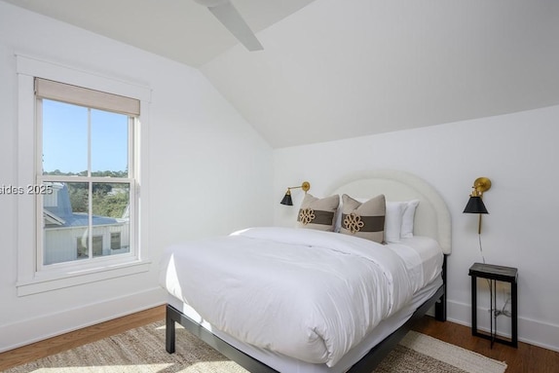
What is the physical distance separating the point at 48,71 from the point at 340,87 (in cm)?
250

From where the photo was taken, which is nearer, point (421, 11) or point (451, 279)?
point (421, 11)

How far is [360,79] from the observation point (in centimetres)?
268

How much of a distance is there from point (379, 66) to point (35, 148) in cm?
293

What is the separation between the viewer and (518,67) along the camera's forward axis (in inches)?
79.9

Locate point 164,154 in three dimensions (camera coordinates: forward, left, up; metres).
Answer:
(3.11, 1.22, 0.34)

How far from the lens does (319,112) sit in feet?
10.7

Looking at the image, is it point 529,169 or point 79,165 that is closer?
point 529,169

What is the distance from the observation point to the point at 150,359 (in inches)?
77.5

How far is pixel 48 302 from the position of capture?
7.75ft

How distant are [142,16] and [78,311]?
2517mm

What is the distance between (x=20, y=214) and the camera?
2264 millimetres

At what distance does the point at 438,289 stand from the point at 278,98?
2518mm

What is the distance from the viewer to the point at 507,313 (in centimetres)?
224

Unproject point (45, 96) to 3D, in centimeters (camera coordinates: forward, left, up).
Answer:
(238, 187, 72)

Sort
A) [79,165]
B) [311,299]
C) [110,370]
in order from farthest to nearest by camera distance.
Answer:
[79,165] > [110,370] > [311,299]

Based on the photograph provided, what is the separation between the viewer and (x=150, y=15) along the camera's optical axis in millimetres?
2385

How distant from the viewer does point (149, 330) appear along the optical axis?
7.92 feet

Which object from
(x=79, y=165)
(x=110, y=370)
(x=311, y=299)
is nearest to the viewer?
(x=311, y=299)

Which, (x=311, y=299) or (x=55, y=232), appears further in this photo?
(x=55, y=232)

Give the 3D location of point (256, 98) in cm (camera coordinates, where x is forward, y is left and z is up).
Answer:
(347, 27, 105)

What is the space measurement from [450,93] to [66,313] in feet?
12.2

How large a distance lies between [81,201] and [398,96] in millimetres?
3048
